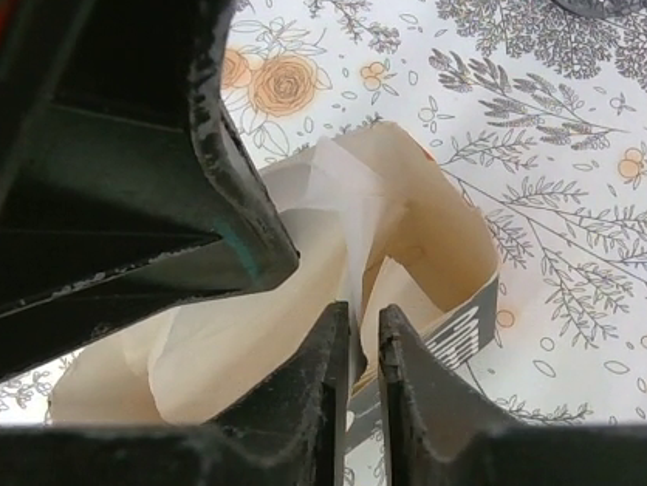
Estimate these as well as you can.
Estimate the distance from the camera to the point at column 327, row 44. No need to be exact.
approximately 35 centimeters
What's the depth to the point at column 144, row 22? No need to be exact.
approximately 6 centimeters
Of the two, the point at column 494, row 390 and the point at column 234, row 109, which is closest to the camera?
the point at column 494, row 390
what is distance between the point at column 234, row 109 and the point at column 327, row 44
No need to be exact.
approximately 7 centimeters
So how far away from us is the point at column 113, row 236 in this picture? No need to be exact.
approximately 10 centimeters
Range to the point at column 381, row 266? No need to be exact.
approximately 19 centimeters
Given 30 centimeters, is the point at column 397, row 217 nearer the camera than that? Write 1 for yes and 0 for no.
1
